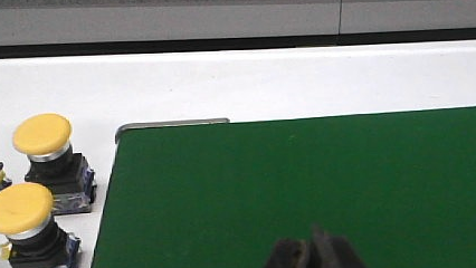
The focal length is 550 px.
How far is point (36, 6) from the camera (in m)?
0.528
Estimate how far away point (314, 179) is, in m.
0.355
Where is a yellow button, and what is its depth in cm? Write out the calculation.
Position in the image: (41, 134)
Endpoints: (13, 134), (69, 134)
Apparent size = 69 - 13 = 56 px
True size ≈ 3.7 cm
Depth = focal length * true size / apparent size = 550 * 3.7 / 56 = 36.3 cm
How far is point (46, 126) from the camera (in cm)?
37.9
